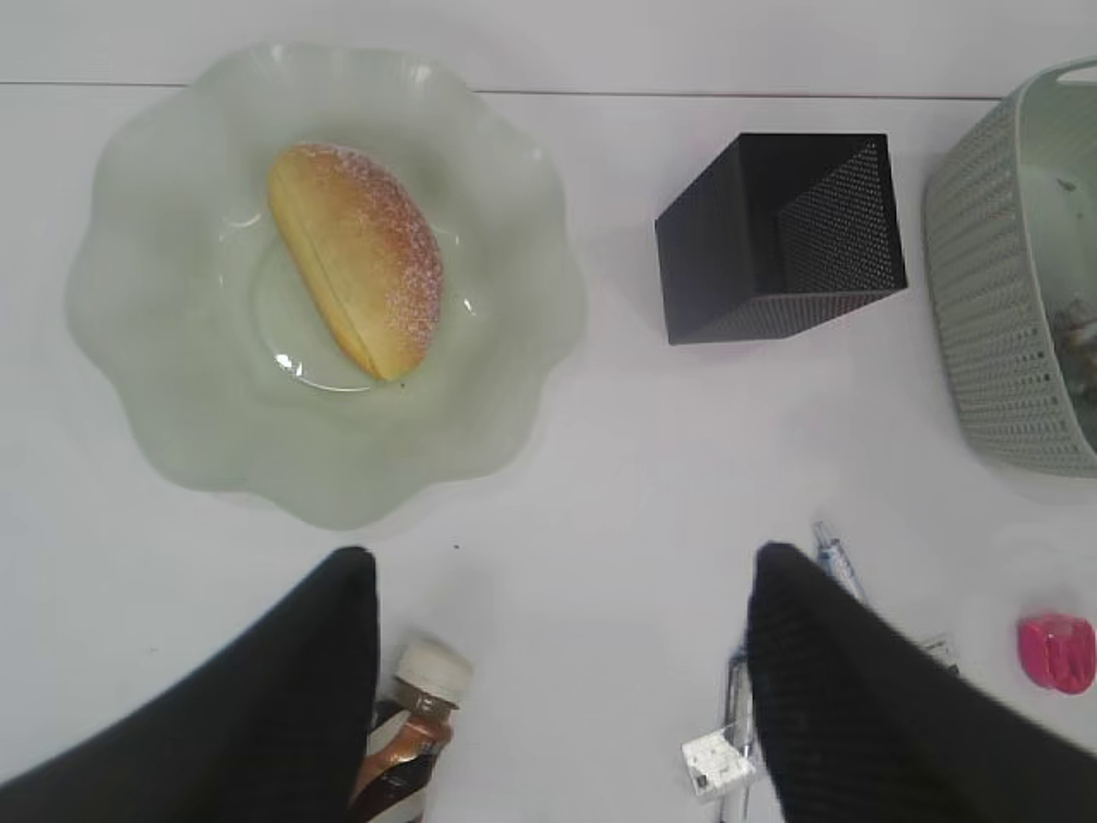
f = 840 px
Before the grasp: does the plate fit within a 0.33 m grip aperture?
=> Yes.
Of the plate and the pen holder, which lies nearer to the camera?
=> The plate.
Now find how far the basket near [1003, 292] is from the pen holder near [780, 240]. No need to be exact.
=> About 0.11 m.
